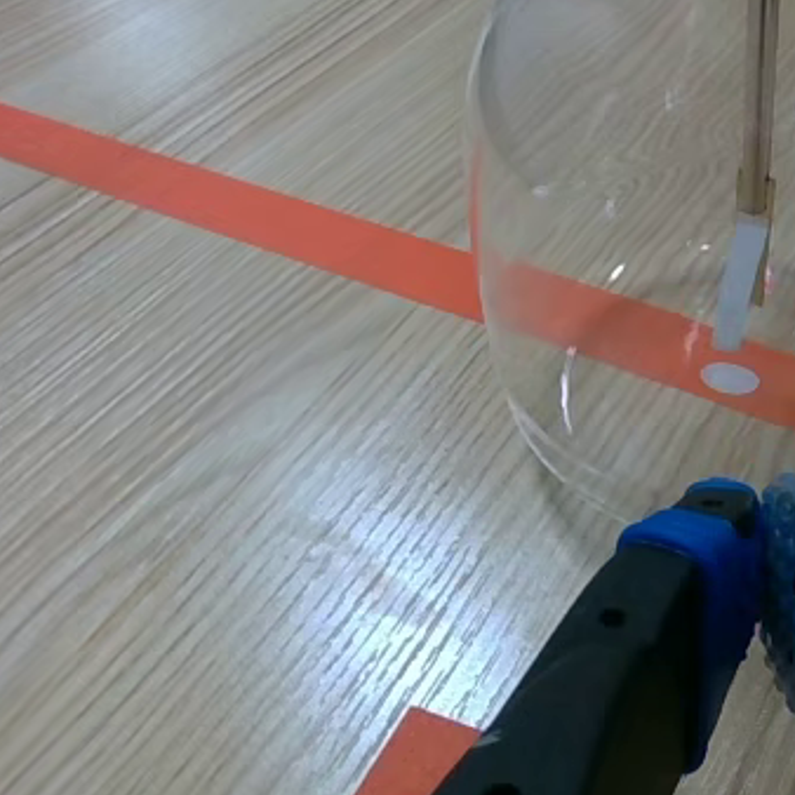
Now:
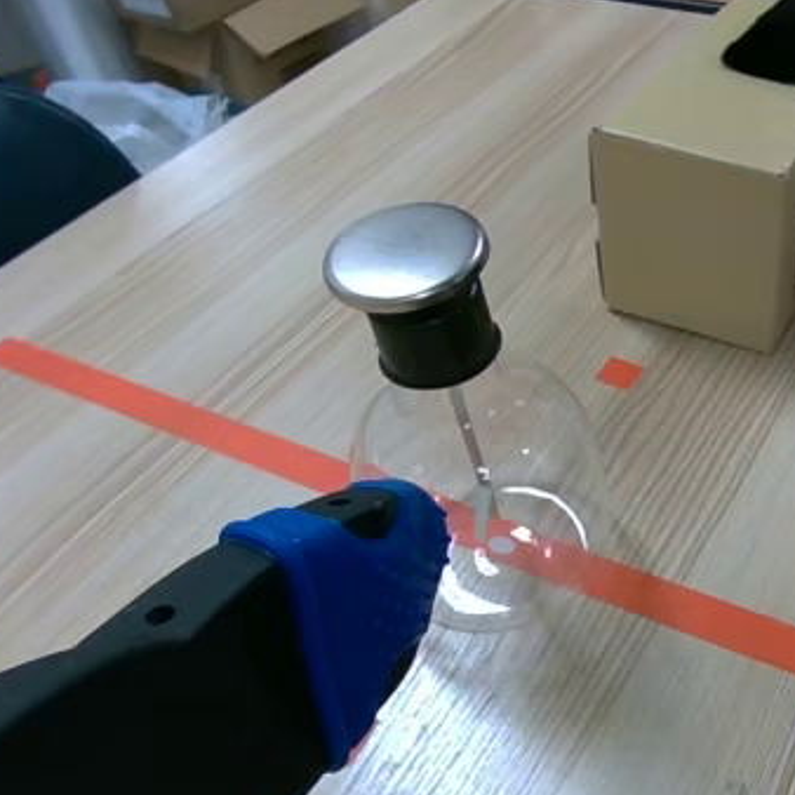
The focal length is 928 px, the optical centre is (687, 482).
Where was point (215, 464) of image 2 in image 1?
[148, 233]
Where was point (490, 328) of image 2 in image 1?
out of view
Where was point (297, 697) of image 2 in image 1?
on the gripper
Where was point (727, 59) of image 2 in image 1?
out of view
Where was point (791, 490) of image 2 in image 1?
out of view
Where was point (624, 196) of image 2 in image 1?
out of view
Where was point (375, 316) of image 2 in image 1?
out of view
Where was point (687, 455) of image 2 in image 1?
out of view
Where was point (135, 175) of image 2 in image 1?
out of view
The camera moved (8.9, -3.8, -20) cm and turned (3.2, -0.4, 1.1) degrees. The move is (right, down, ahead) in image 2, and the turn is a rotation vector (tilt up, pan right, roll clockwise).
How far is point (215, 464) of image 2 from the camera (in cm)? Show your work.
Match in image 1: (148, 233)
Lens distortion: too large to triangulate
Depth by eye ≈ 42.8 cm
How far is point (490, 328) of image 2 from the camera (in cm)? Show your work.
Match in image 1: out of view, so can't triangulate
Depth by eye ≈ 29.6 cm
